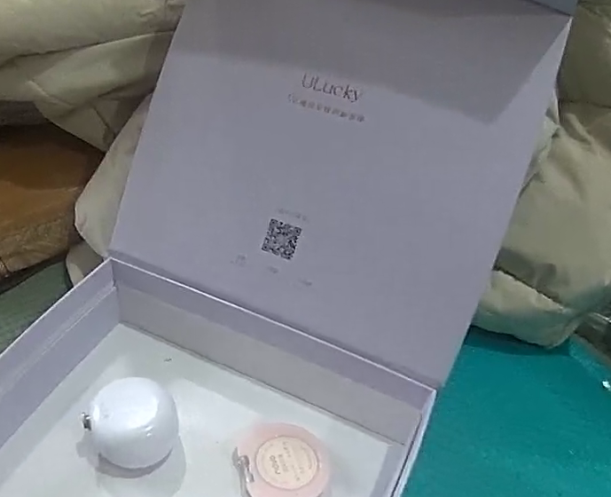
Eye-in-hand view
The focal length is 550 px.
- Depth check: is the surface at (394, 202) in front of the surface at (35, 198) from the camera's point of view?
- Yes
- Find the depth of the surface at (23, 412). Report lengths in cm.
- About 27.9 cm
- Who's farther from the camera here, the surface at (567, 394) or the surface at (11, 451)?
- The surface at (567, 394)
